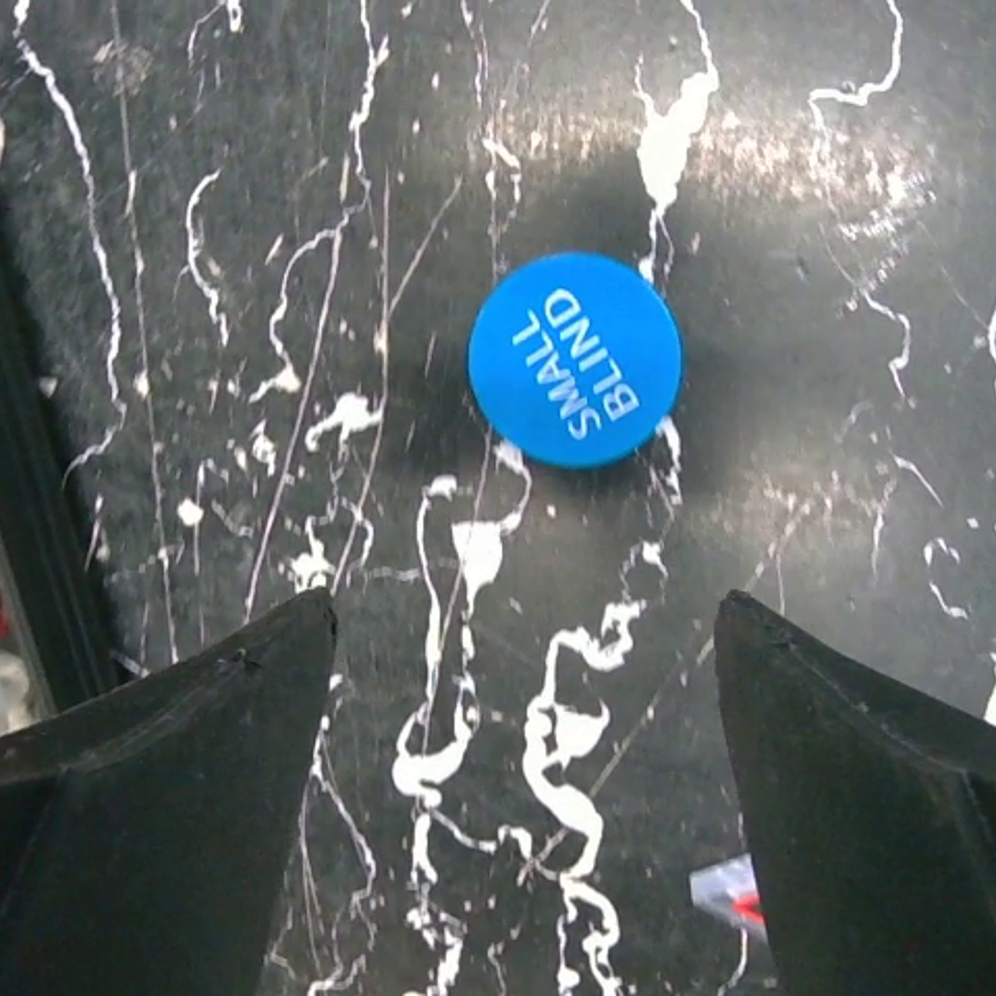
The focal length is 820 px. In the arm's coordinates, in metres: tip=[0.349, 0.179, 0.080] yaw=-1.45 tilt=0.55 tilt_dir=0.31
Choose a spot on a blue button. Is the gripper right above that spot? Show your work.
Blue button: at (575, 353)
Where the gripper would land: (551, 502)
Error right in the picture ≈ 0.007 m
Error up in the picture ≈ 0.038 m
Picture right, in the arm's axes = (cos(yaw), sin(yaw)) = (cos(-1.45), sin(-1.45)) = (0.121, -0.993)
Picture up, in the arm's axes = (-sin(yaw), cos(yaw)) = (0.993, 0.121)
Move = error right × picture right + error up × picture up = 0.007 × (0.121, -0.993) + 0.038 × (0.993, 0.121) = (0.039, -0.002) m
Goal = tip + move = (0.349, 0.179) + (0.039, -0.002) = (0.388, 0.177) m
Length of the move = √(0.039² + (-0.002)²) = 0.039 m
Lined up (within 0.02 m)? 0.039 ≥ 0.02, so no
